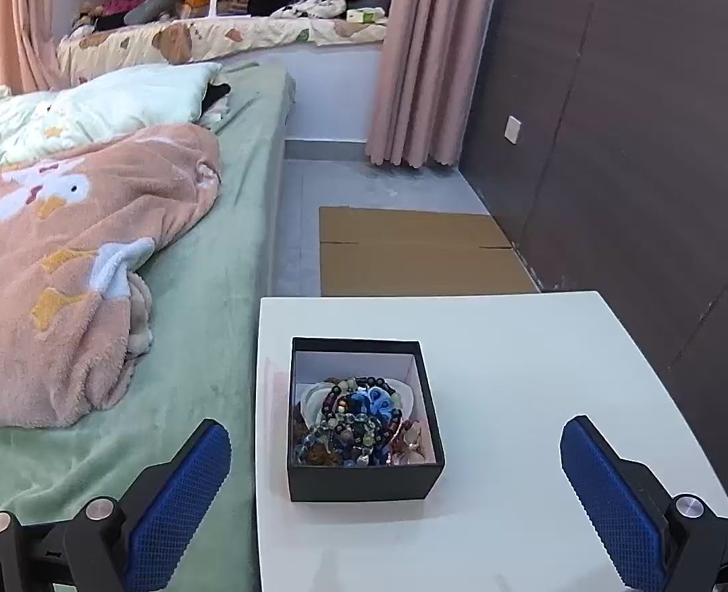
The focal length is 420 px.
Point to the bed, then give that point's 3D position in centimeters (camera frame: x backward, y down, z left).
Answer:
[202,323], at (-41.6, 2.8, 17.1)

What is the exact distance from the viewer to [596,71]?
0.901 metres

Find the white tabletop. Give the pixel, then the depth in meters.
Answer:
[529,414], 0.362 meters

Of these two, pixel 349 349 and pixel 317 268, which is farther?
pixel 317 268

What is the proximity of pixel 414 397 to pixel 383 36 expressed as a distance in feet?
5.470

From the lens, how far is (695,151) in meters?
0.619

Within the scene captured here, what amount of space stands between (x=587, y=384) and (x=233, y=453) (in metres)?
0.361

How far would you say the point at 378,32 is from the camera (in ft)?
4.907

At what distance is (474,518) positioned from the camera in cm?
28.0

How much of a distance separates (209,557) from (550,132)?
136.2cm

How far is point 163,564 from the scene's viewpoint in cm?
6.7

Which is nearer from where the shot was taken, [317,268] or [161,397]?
[161,397]

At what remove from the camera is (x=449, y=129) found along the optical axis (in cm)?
171.7

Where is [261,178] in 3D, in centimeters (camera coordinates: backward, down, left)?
(-71.6, -21.3, 18.7)

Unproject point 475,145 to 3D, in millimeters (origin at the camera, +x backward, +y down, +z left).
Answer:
(-1724, -675, -491)

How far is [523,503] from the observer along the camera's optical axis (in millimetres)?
291

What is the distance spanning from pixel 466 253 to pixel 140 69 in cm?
116.3

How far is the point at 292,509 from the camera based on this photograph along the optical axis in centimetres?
27.5

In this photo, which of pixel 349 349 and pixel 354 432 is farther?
pixel 349 349
